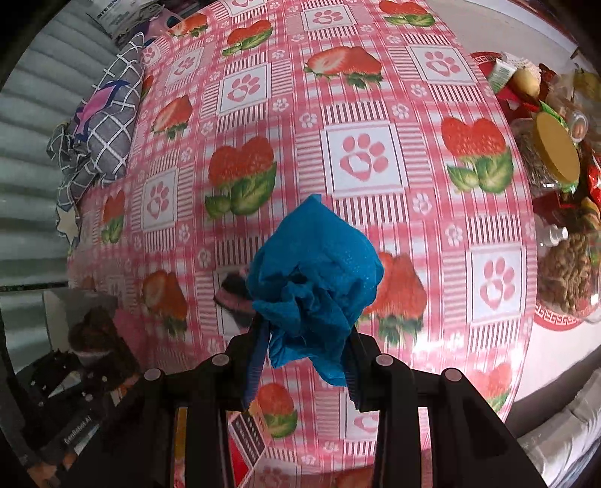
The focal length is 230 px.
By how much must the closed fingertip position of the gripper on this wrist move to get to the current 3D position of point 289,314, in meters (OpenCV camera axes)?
(-0.007, -0.012, -0.033)

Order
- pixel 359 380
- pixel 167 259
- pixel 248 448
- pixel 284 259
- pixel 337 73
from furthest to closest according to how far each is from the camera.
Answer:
1. pixel 167 259
2. pixel 337 73
3. pixel 248 448
4. pixel 284 259
5. pixel 359 380

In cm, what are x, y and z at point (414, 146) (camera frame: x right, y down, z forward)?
(10.3, -10.2, 17.9)

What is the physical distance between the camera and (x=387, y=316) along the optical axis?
18.5 cm

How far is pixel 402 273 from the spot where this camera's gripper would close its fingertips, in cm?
10.1

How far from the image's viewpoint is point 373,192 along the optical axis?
0.19 meters

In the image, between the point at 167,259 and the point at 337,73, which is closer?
the point at 337,73

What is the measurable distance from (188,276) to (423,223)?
239 mm

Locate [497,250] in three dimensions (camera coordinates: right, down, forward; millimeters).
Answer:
(179, -5, 158)

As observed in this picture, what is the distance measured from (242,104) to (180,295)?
0.23 meters

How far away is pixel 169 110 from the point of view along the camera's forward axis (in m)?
0.25

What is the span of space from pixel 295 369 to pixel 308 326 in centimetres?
12.7

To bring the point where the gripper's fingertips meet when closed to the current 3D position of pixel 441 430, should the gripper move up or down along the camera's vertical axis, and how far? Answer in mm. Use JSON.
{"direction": "down", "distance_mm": 20}

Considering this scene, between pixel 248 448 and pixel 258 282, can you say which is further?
pixel 248 448

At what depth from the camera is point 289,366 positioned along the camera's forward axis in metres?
0.20

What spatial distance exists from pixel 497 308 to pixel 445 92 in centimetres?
22.5

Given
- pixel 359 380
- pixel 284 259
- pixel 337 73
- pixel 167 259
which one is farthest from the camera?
pixel 167 259

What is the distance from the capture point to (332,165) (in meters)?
0.20

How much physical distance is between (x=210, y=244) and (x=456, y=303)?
0.797ft

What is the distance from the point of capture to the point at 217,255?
0.730ft

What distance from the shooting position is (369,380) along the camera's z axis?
7.2 centimetres

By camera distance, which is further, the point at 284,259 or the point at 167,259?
the point at 167,259

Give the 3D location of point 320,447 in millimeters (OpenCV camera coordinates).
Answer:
(20, 216, 196)

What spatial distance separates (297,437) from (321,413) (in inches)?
1.95

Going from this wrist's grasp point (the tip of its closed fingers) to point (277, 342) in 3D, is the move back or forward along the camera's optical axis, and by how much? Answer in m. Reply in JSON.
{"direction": "back", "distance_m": 0.019}

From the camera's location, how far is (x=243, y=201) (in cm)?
21.6

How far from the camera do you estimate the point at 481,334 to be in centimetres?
16.1
